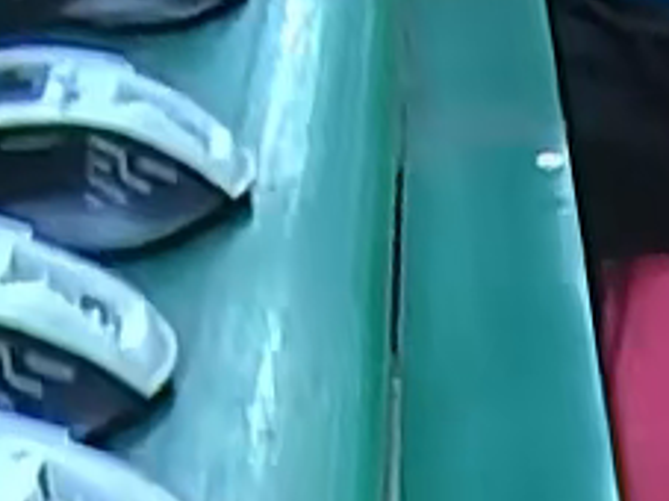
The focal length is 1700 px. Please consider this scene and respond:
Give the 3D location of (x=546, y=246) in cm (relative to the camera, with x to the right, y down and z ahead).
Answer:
(5.9, -0.1, 47.4)

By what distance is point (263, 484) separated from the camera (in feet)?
1.292

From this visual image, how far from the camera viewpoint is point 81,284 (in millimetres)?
434

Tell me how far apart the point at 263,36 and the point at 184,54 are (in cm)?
3.3

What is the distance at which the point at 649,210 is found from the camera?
992mm

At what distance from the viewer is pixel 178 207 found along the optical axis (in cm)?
48.7

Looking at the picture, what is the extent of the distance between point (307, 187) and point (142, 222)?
52mm

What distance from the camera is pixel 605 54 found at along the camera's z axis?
93.4 centimetres

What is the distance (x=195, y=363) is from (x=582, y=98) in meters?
0.547

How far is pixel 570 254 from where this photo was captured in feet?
1.534

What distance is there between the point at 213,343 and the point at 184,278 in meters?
0.032

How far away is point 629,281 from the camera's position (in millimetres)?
1020

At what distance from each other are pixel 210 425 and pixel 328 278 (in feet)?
0.268

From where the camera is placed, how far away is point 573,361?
0.431m

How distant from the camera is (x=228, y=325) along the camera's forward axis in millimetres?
446

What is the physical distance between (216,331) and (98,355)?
44 millimetres

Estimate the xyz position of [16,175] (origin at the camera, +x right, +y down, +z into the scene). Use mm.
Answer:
(-87, -21, 478)

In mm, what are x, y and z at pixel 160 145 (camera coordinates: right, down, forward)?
(-49, -30, 485)
